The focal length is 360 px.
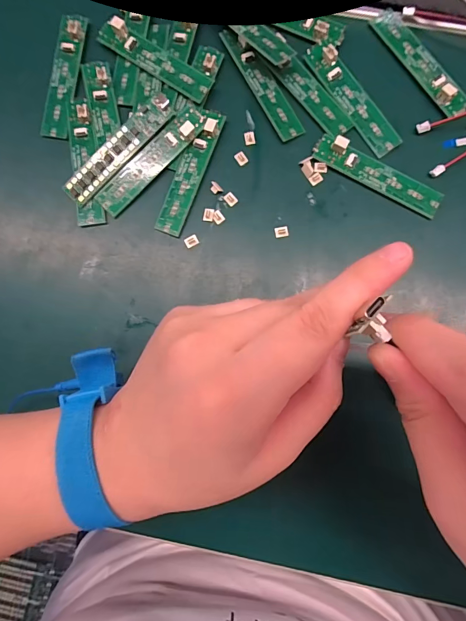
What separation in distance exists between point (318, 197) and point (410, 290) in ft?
0.27

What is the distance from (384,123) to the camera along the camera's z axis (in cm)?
22.9

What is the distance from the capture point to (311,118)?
23.3 cm

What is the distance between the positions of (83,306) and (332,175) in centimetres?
17.8

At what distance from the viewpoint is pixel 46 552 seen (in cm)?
52.1

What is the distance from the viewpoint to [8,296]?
233 millimetres

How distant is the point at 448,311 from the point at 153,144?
209 millimetres

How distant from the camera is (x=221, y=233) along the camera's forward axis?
23.0 centimetres

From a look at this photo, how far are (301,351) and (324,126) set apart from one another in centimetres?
18.0

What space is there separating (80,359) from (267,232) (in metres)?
0.13

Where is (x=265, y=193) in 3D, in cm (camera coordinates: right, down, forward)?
(2.1, -7.5, 23.2)

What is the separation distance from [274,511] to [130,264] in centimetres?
17.4

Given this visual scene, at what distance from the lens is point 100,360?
0.17m

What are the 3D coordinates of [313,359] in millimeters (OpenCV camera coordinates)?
(26, 15, 115)

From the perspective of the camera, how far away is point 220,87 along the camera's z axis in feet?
0.79

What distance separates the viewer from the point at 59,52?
0.784 feet

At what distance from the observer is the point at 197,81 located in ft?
0.75

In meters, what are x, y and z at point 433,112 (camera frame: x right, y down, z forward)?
(0.126, -0.125, 0.230)
